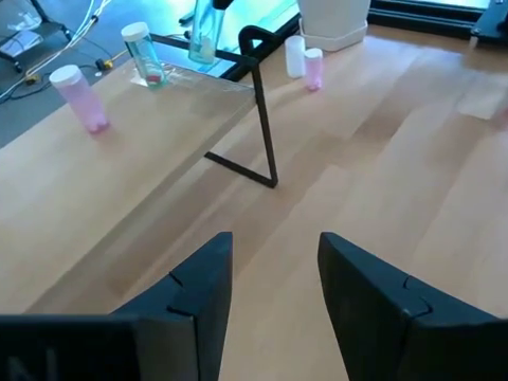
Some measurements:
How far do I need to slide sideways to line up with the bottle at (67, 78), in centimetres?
Left 16.7 cm
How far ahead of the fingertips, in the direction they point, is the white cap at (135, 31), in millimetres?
273 mm
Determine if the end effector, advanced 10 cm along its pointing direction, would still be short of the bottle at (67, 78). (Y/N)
Y
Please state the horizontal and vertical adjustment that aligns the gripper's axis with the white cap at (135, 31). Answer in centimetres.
Left 11.7 cm / up 9.2 cm
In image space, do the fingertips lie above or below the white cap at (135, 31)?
Below
